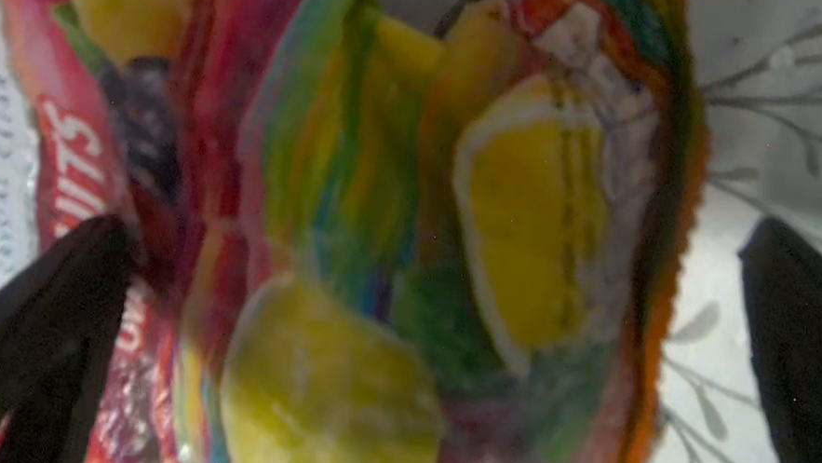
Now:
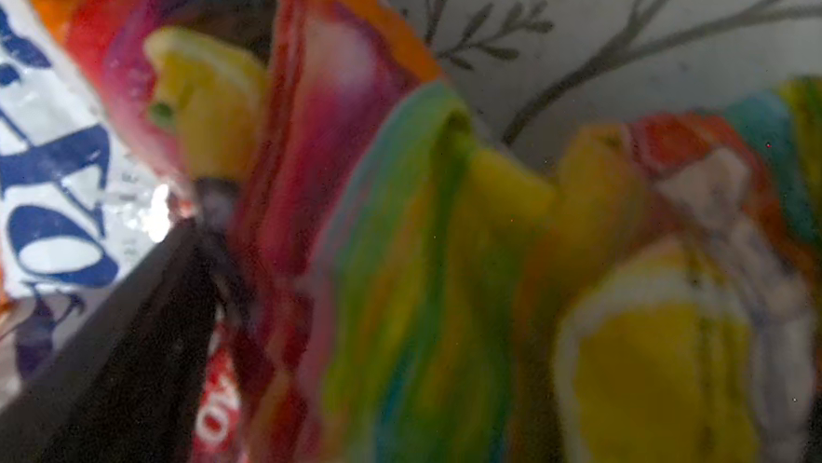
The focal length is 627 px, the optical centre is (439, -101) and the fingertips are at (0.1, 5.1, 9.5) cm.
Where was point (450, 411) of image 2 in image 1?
[369, 218]
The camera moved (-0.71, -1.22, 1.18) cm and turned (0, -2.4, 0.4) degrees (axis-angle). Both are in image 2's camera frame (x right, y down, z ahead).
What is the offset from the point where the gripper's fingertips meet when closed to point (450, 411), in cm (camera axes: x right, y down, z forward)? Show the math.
Match in image 1: (369, 218)
Lens distortion: small
With the camera's turn undone = (369, 218) rotated by (0, 2.4, -0.4) degrees = (398, 217)
Disparity in y = 217 - 411 = -194 px
Pixels from centre = 217 - (-101) = 318 px
Depth = (focal length * move down - pixels from centre * move ahead) / disparity = (627 * (-1.22) - 318 * 1.18) / (-194) = (-764.94 - 375.24) / (-194) = -1140.18 / (-194) = 5.9 cm
Right of the camera ~ 0.1 cm
Down from the camera ~ 4.5 cm
Offset = (right, down, depth) - fingertips = (0.1, 4.5, 5.9) - (0.1, 5.1, 9.5) = (0.0, -0.6, -3.6) cm
Would the fingertips close on that exact spot? no
